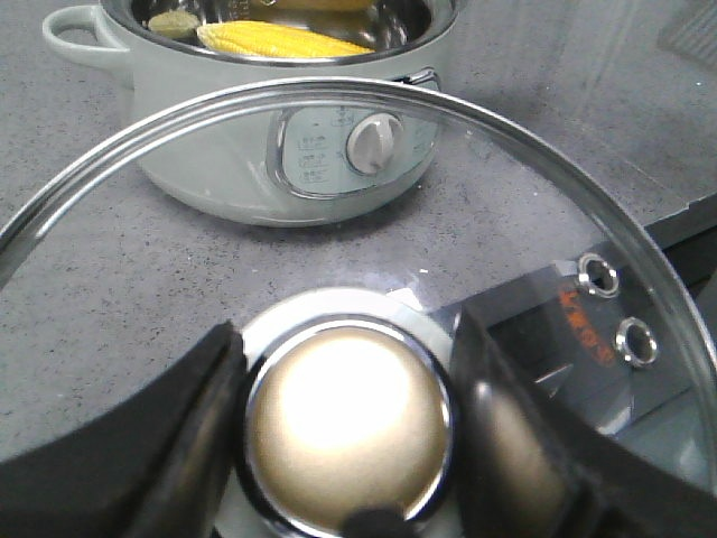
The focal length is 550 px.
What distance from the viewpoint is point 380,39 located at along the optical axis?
467 mm

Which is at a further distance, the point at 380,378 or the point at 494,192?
the point at 494,192

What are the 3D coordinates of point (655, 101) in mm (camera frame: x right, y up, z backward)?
(311, 150, -581)

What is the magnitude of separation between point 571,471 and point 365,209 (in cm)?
31.8

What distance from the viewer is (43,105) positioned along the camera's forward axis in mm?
498

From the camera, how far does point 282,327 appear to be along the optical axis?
120 mm

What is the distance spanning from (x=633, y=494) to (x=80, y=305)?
0.34 m

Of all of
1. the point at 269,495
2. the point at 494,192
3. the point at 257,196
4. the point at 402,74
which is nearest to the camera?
the point at 269,495

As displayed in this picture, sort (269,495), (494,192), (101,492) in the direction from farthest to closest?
1. (494,192)
2. (269,495)
3. (101,492)

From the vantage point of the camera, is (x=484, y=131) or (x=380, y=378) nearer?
(x=380, y=378)

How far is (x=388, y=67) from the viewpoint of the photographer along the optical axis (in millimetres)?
316

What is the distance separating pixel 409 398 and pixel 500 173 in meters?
0.39

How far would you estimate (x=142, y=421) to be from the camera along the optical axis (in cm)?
7.8

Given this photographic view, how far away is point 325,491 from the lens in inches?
3.88

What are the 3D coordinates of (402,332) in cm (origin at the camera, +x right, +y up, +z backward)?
(0.9, -1.9, -11.6)

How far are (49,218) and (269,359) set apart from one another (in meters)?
0.08

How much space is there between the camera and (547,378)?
0.32m

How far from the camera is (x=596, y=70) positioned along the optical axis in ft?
2.05

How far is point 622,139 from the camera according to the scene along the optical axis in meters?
0.52

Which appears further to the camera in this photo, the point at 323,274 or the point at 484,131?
the point at 323,274

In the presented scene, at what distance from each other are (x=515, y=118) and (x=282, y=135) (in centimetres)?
30.1

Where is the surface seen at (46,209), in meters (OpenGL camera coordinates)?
(-0.085, 0.010, -0.150)

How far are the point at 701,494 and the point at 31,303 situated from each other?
36.2 cm
